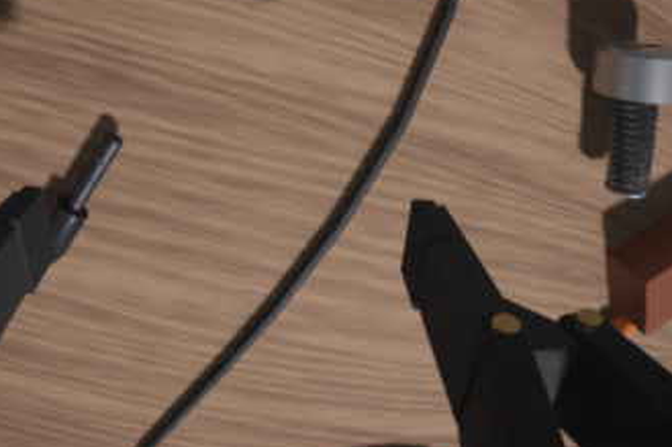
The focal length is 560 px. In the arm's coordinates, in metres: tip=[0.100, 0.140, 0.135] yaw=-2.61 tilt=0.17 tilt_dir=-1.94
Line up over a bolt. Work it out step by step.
Bolt: at (636, 119)
Where the gripper would land: (214, 138)
Error right in the image ≈ 0.153 m
Error up in the image ≈ 0.014 m
Image right, in the arm's axes = (cos(yaw), sin(yaw)) = (cos(-2.61), sin(-2.61)) = (-0.862, -0.507)
Image up, in the arm's axes = (-sin(yaw), cos(yaw)) = (0.507, -0.862)
Move = error right × image right + error up × image up = 0.153 × (-0.862, -0.507) + 0.014 × (0.507, -0.862) = (-0.125, -0.090) m
Target = tip + move = (0.100, 0.140) + (-0.125, -0.090) = (-0.025, 0.050) m
Distance to move = √((-0.125)² + (-0.090)²) = 0.154 m
Lined up before the move (within 0.02 m)? 0.154 ≥ 0.02, so no
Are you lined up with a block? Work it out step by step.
Block: at (668, 266)
Where the gripper would land: (214, 138)
Error right in the image ≈ 0.191 m
Error up in the image ≈ -0.050 m
Image right, in the arm's axes = (cos(yaw), sin(yaw)) = (cos(-2.61), sin(-2.61)) = (-0.862, -0.507)
Image up, in the arm's axes = (-sin(yaw), cos(yaw)) = (0.507, -0.862)
Move = error right × image right + error up × image up = 0.191 × (-0.862, -0.507) + (-0.050) × (0.507, -0.862) = (-0.190, -0.054) m
Target = tip + move = (0.100, 0.140) + (-0.190, -0.054) = (-0.090, 0.086) m
Distance to move = √((-0.190)² + (-0.054)²) = 0.198 m
Lined up (within 0.02 m)? 0.198 ≥ 0.02, so no
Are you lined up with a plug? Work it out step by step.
Plug: at (74, 207)
Where the gripper would land: (214, 138)
Error right in the image ≈ -0.049 m
Error up in the image ≈ -0.021 m
Image right, in the arm's axes = (cos(yaw), sin(yaw)) = (cos(-2.61), sin(-2.61)) = (-0.862, -0.507)
Image up, in the arm's axes = (-sin(yaw), cos(yaw)) = (0.507, -0.862)
Move = error right × image right + error up × image up = -0.049 × (-0.862, -0.507) + (-0.021) × (0.507, -0.862) = (0.032, 0.043) m
Target = tip + move = (0.100, 0.140) + (0.032, 0.043) = (0.132, 0.183) m
Distance to move = √(0.032² + 0.043²) = 0.054 m
Lined up (within 0.02 m)? 0.054 ≥ 0.02, so no
